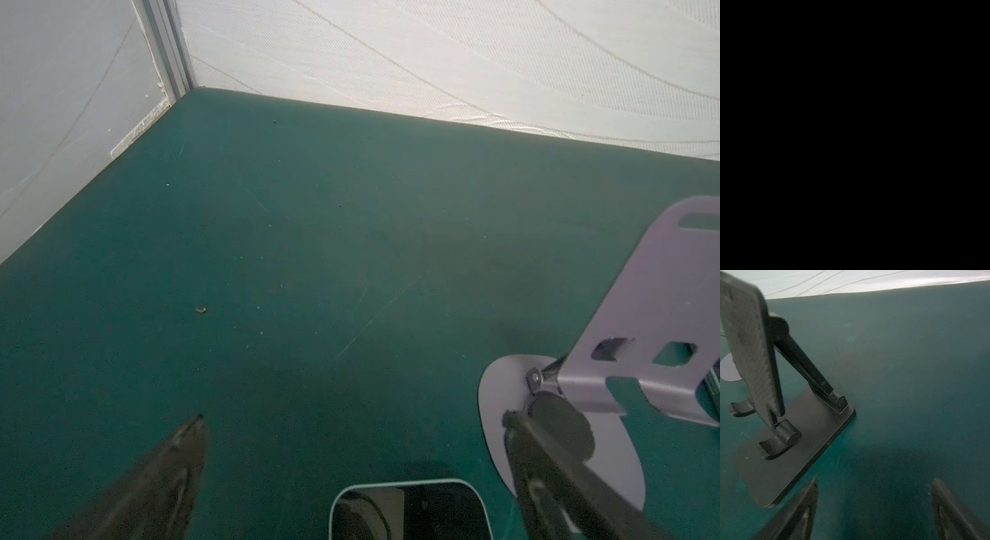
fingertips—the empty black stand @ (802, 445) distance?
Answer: approx 0.090 m
